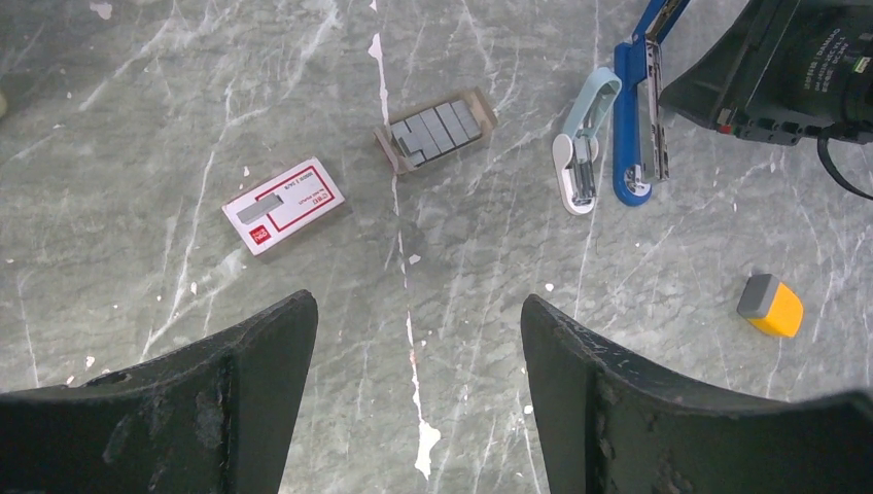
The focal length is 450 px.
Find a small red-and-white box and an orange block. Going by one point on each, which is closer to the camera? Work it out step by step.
Small red-and-white box: pixel (284, 204), depth ≈ 28.7 cm
Orange block: pixel (772, 307), depth ≈ 39.6 cm
Comparison: 28.7 < 39.6
Closer: small red-and-white box
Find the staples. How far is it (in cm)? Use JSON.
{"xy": [438, 129], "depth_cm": 33.9}
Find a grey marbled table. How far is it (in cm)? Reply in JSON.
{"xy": [154, 125], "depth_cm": 28.4}
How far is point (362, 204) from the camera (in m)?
0.318
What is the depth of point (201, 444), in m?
0.077
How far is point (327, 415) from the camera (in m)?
0.290
